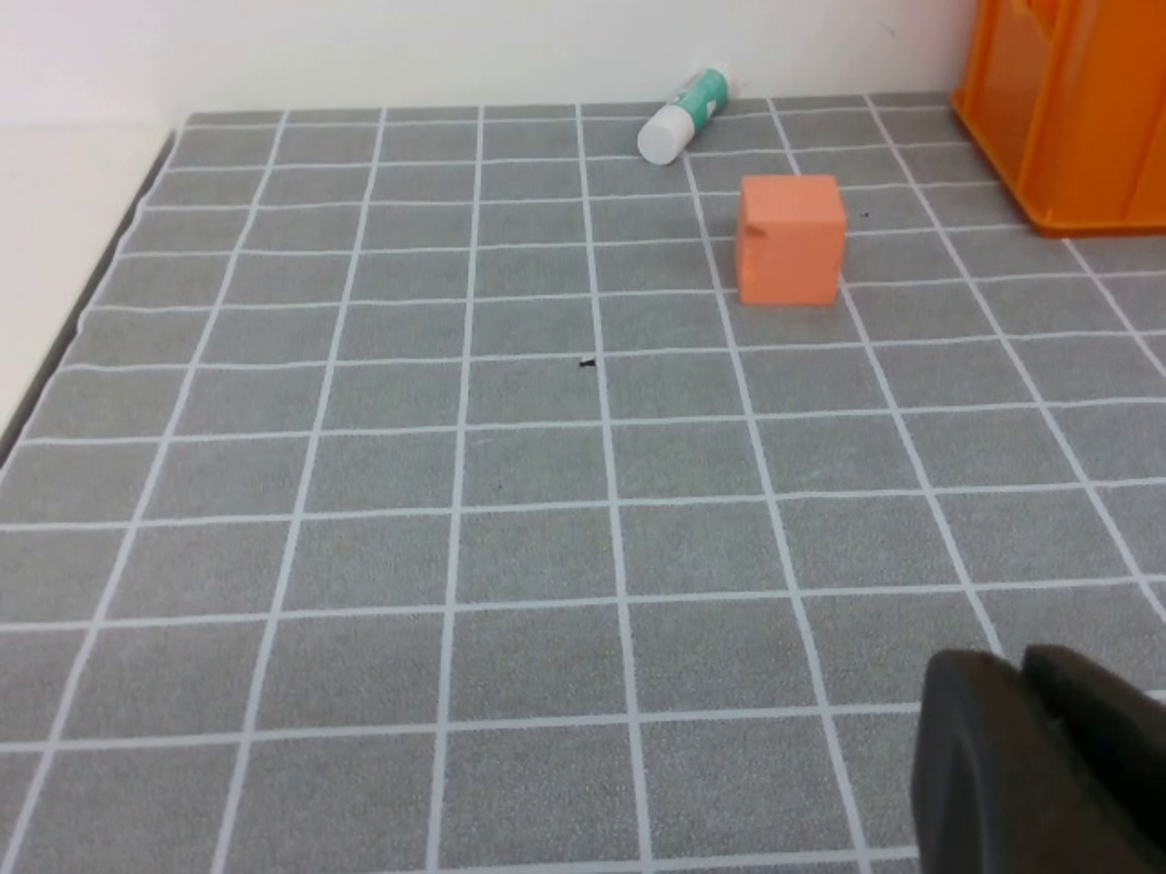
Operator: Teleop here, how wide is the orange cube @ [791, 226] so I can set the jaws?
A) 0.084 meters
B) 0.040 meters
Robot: B) 0.040 meters
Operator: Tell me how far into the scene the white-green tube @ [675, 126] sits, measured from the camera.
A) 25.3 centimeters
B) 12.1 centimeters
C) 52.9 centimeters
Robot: C) 52.9 centimeters
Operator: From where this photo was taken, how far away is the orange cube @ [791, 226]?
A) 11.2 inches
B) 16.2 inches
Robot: B) 16.2 inches
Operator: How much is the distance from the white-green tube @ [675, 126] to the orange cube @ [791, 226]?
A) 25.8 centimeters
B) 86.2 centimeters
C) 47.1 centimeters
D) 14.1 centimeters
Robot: D) 14.1 centimeters
